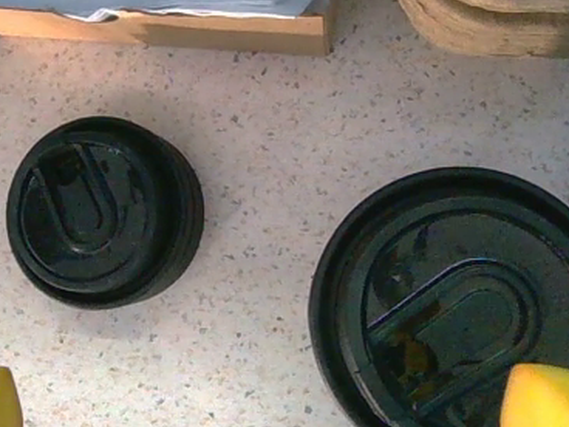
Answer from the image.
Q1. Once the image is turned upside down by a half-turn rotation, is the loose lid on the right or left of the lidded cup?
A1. right

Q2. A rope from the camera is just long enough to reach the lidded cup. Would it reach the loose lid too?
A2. no

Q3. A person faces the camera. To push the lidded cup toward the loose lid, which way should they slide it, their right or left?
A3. right

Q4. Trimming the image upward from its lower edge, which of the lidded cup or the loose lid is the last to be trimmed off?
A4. the loose lid

